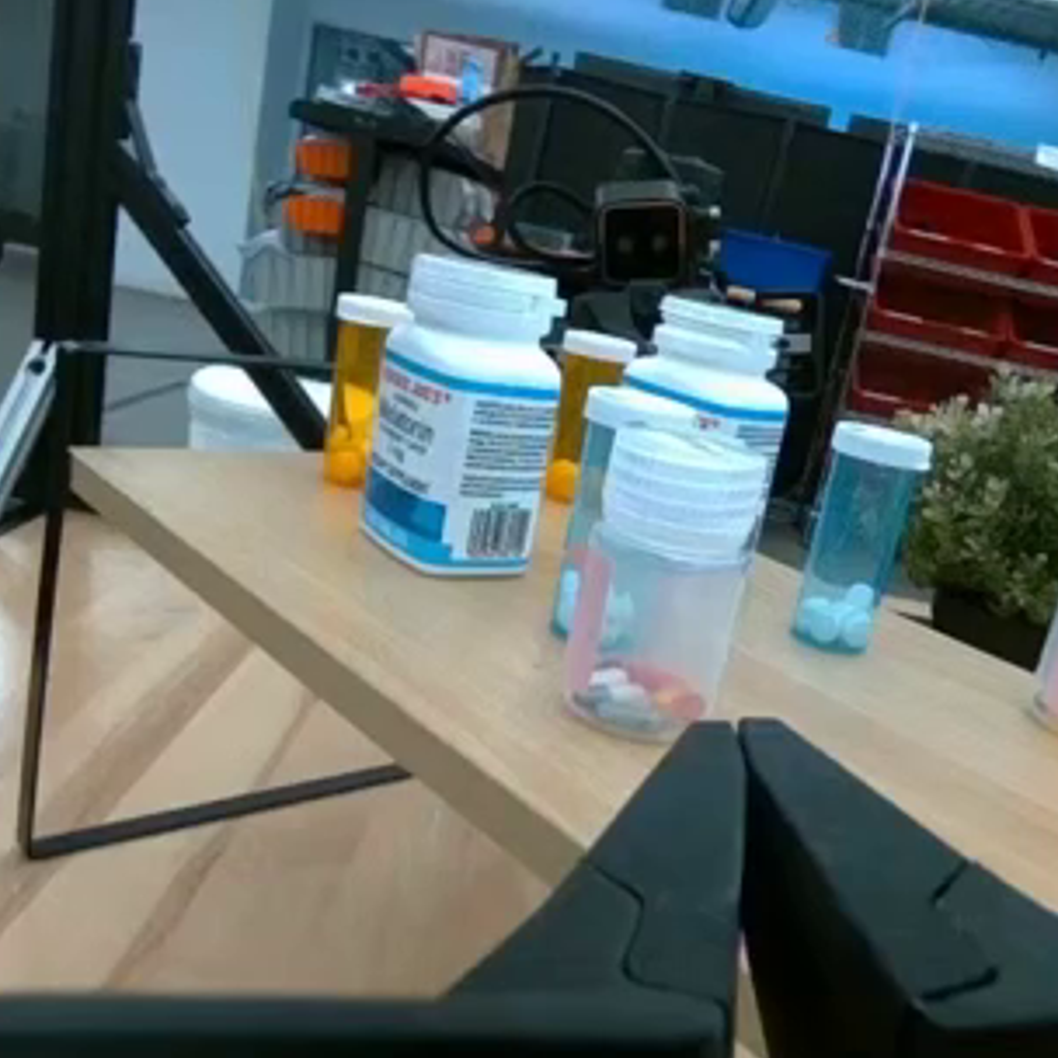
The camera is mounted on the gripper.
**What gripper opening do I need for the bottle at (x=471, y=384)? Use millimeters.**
About 47 mm, judging by the image.

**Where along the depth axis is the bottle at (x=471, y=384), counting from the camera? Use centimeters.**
I'd estimate 28.8 cm.

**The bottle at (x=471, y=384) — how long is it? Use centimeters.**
I'd say 8.2 cm.

